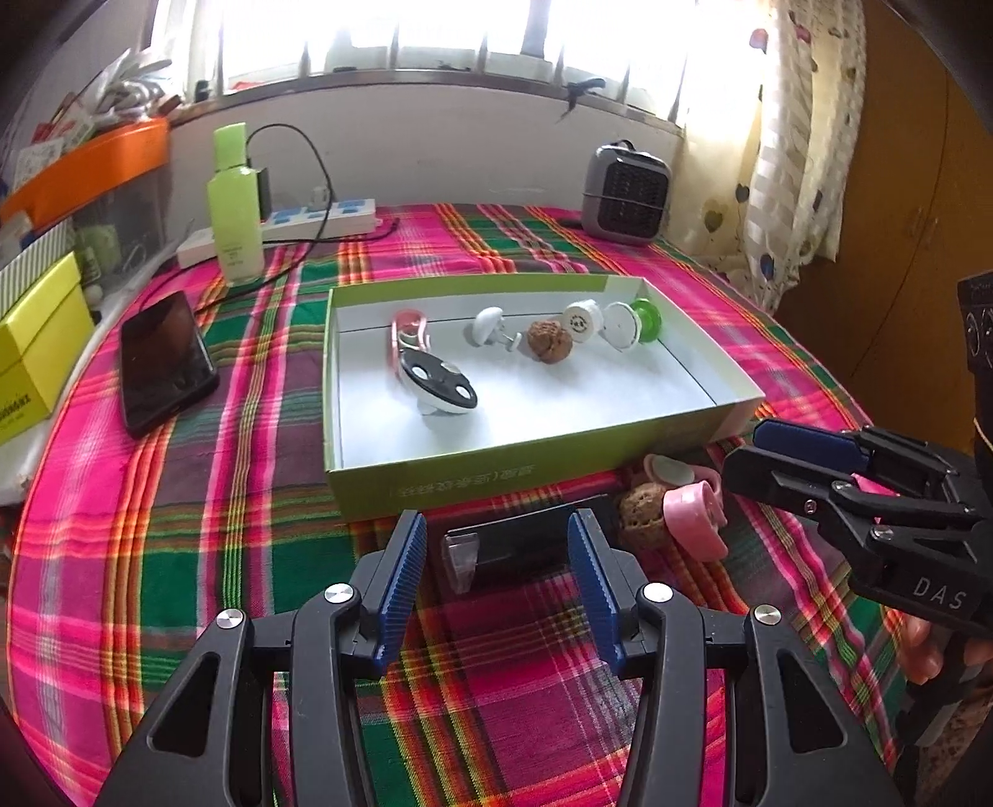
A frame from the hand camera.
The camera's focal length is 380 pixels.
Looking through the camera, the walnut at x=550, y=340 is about 22.7 centimetres away.
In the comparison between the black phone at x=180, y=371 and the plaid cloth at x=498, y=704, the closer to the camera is the plaid cloth.
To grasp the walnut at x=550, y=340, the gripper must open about 2.9 centimetres.
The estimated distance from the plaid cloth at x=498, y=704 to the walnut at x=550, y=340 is 19.3 centimetres.
